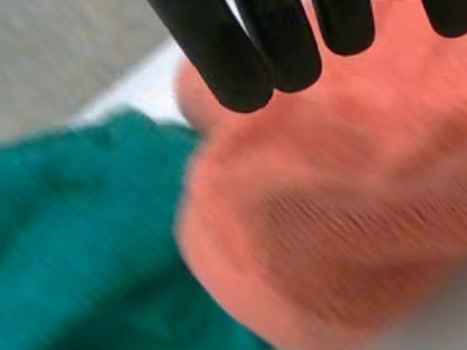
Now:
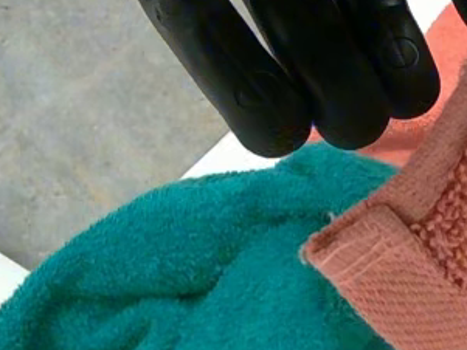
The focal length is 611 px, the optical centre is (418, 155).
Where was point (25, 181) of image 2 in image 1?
out of view
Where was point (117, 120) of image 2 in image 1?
out of view
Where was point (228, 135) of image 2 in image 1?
[98, 100]
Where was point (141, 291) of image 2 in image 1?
out of view
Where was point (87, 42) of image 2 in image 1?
out of view
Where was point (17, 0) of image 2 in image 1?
out of view
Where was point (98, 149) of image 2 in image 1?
out of view
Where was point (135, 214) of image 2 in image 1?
out of view
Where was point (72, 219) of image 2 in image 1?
out of view
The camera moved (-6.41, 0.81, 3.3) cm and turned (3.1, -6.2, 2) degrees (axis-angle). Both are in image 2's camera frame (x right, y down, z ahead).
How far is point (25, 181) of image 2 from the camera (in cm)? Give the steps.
Match in image 1: out of view, so can't triangulate
Estimated depth ~ 52.8 cm
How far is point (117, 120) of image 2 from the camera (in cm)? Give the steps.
Match in image 1: out of view, so can't triangulate
Estimated depth ~ 54.5 cm
